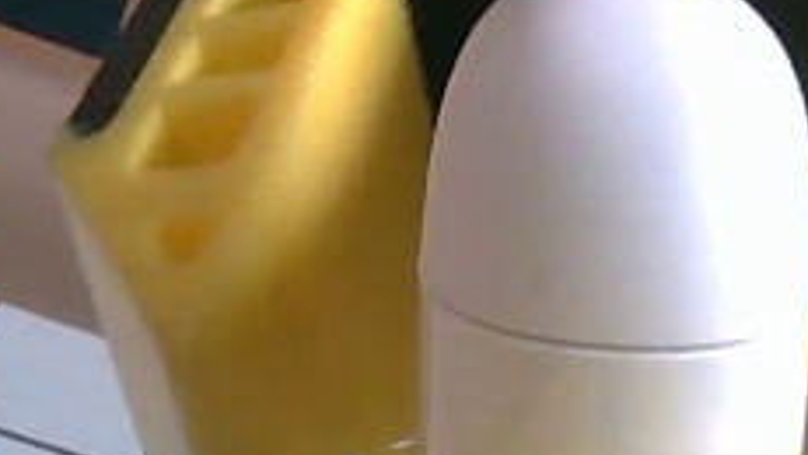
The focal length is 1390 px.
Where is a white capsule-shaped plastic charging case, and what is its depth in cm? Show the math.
Pixel: (624, 215)
Edge pixels: (424, 381), (806, 381)
Apparent size = 806 - 424 = 382 px
Real size ~ 1.9 cm
Distance from the camera = focal length * real size / apparent size = 1390 * 1.9 / 382 = 6.9 cm
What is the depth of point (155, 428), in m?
0.111
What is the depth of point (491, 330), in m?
0.067
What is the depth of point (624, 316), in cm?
6.5
